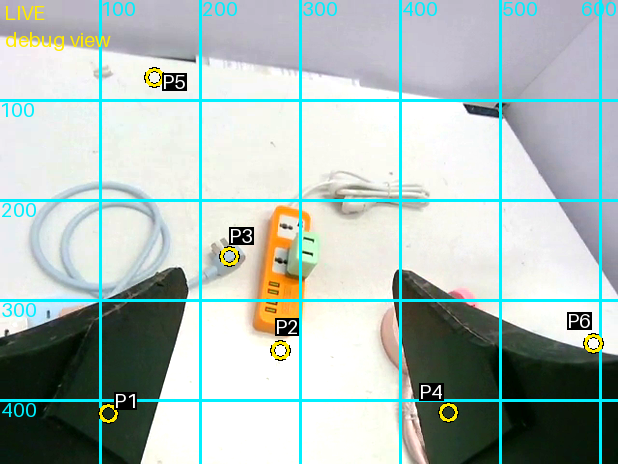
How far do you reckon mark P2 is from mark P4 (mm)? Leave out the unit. 352
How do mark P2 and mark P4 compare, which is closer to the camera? mark P4
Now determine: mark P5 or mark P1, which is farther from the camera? mark P5
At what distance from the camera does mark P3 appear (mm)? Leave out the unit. 430
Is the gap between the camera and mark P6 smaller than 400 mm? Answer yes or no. no
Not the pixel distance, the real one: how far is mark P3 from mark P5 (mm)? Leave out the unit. 340
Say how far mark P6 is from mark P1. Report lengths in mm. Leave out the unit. 721
